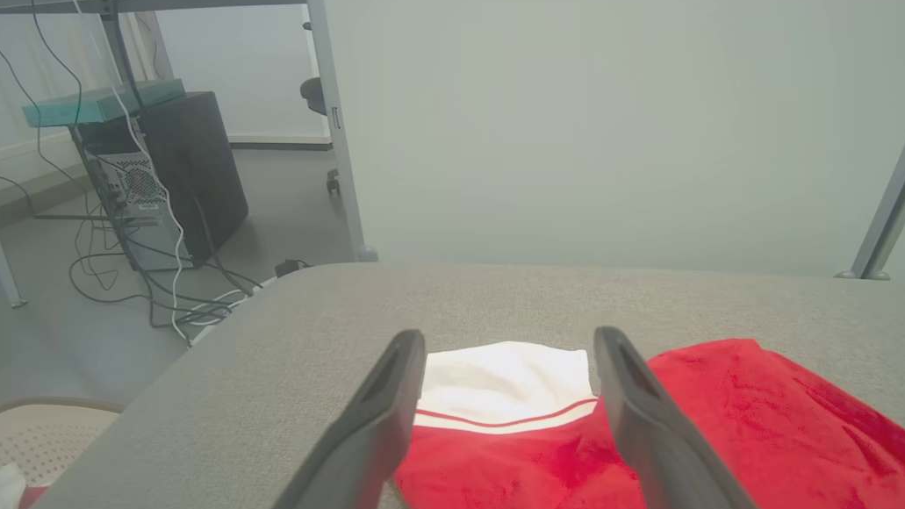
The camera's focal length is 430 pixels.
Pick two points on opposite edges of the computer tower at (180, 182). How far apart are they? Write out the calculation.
Real span ≈ 45.5 cm
Opposite edges: (103, 205), (235, 166)
Span in the image = √((235 - 103)² + (205 - 166)²) = 138 px
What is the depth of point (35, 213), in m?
1.829
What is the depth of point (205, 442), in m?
0.303
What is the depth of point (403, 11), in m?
0.667
